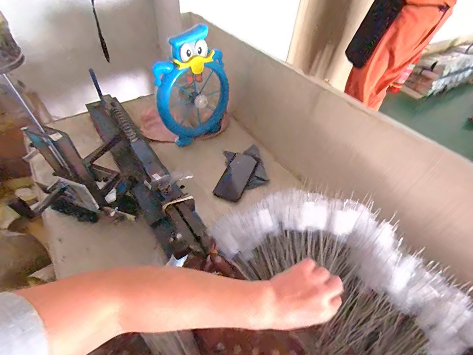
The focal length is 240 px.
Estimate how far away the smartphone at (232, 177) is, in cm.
68.4
